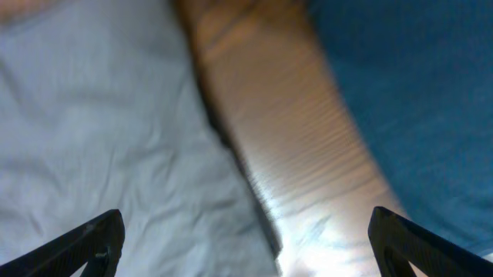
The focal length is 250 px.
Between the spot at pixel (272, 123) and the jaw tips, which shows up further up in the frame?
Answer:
the spot at pixel (272, 123)
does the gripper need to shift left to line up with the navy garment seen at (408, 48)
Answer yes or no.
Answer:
no
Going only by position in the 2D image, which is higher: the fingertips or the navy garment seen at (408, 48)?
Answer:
the navy garment seen at (408, 48)
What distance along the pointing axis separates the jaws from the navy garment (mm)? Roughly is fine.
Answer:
approx. 132 millimetres
